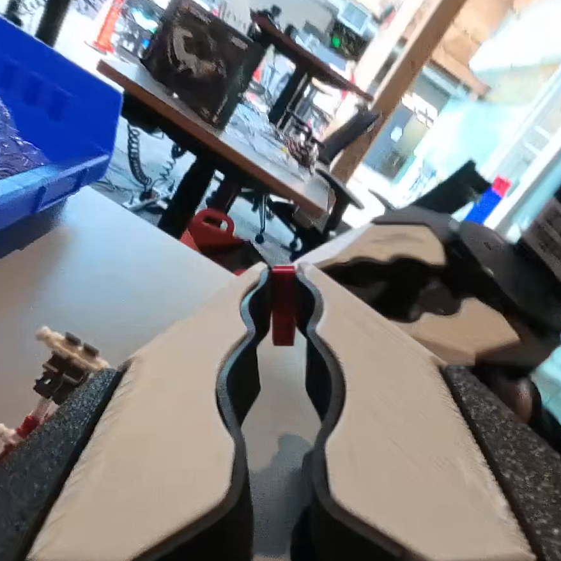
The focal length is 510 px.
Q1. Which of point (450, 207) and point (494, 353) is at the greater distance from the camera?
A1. Point (450, 207)

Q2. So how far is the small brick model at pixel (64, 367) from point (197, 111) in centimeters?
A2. 155.5 cm

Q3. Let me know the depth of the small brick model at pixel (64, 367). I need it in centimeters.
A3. 19.7 cm

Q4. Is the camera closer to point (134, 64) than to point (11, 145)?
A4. No

